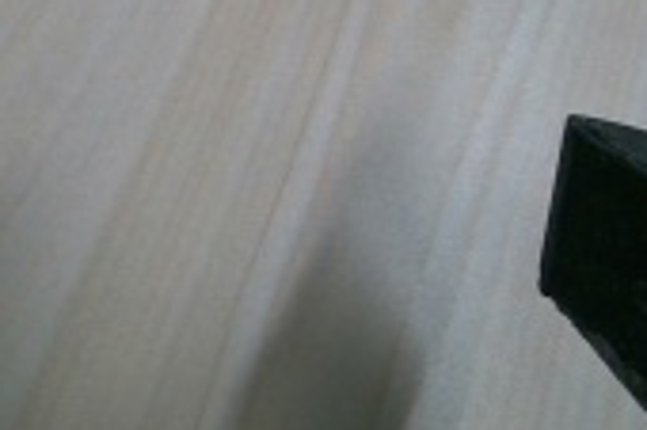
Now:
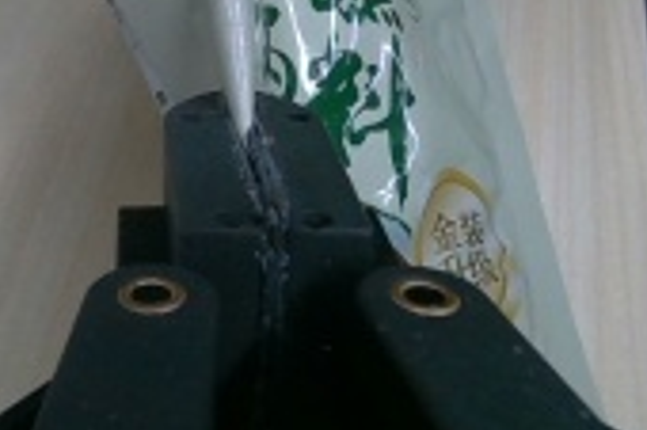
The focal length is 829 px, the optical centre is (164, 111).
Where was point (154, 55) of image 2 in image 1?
out of view
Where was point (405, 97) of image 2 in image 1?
out of view
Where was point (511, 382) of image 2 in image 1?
on the gripper
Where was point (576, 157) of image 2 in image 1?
out of view
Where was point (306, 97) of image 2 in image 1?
out of view
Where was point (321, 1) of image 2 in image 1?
out of view
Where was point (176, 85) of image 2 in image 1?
out of view
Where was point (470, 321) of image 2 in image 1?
on the gripper
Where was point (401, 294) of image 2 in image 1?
on the gripper
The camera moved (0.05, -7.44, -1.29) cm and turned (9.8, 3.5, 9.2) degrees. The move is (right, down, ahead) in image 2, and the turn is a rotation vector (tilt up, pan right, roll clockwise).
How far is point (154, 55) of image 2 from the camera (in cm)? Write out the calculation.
Same point in image 1: out of view, so can't triangulate
Estimated depth ≈ 12.3 cm
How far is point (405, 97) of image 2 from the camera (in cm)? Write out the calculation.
Same point in image 1: out of view, so can't triangulate
Estimated depth ≈ 13.6 cm
